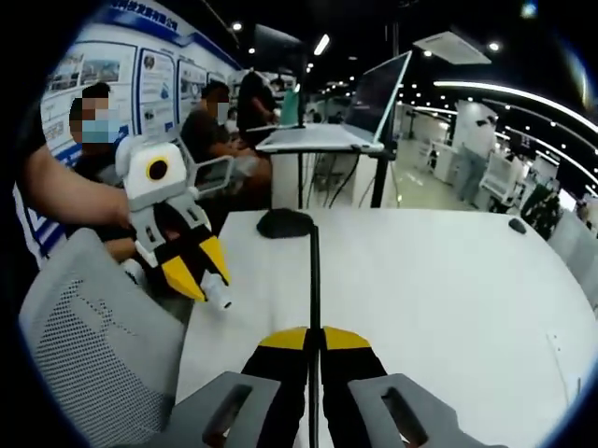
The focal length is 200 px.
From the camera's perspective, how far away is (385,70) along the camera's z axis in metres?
0.366

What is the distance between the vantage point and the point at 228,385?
0.155 feet

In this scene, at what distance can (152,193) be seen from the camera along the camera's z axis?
16.1 centimetres

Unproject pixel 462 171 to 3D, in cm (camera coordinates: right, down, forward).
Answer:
(266.6, -103.2, 247.9)

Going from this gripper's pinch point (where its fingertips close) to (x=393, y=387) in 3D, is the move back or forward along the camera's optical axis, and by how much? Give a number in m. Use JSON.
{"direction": "back", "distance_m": 0.081}

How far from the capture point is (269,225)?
342 millimetres

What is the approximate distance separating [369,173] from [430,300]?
1985 mm

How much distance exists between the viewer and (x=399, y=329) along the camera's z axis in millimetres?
196

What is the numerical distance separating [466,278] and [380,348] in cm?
21.8

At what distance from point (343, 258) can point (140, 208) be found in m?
0.286

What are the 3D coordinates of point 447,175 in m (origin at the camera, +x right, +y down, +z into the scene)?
(2.843, -1.150, 3.153)

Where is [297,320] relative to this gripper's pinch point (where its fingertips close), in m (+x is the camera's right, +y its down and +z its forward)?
(-0.014, 0.040, 0.084)

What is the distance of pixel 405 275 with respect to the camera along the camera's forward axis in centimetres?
26.9

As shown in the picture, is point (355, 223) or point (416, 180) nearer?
point (355, 223)

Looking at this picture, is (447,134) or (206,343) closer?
(206,343)

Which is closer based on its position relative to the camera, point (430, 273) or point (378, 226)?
point (430, 273)

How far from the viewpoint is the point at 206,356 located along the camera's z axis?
15.9cm

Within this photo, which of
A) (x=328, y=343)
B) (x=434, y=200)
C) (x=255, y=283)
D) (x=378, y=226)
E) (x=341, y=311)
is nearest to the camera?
(x=328, y=343)

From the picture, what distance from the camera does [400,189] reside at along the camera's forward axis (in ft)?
9.424

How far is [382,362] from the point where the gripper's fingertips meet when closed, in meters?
0.113

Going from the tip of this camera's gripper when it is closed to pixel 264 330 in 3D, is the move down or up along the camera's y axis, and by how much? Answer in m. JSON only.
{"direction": "down", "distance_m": 0.048}

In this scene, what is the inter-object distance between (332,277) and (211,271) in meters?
0.162

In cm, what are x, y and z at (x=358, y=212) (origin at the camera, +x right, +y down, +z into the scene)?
(11.5, -4.3, 42.8)

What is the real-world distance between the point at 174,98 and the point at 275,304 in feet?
8.358

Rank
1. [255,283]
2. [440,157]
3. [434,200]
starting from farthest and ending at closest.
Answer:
[440,157], [434,200], [255,283]

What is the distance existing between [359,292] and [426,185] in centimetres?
373.1

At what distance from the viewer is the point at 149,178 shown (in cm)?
15.1
